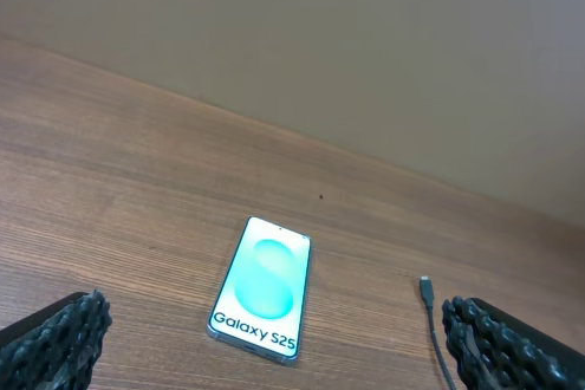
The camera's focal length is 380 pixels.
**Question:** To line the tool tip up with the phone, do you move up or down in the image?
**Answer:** To aim directly at the phone, the end effector must shift, in its own camera frame, down.

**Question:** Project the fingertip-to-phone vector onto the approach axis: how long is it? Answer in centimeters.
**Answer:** Moving straight along its axis, the tool tip reaches the level of the phone after 14.6 cm.

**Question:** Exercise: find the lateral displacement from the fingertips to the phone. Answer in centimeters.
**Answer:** In the left-right direction, the phone is displaced from the claw by 2.0 cm left.

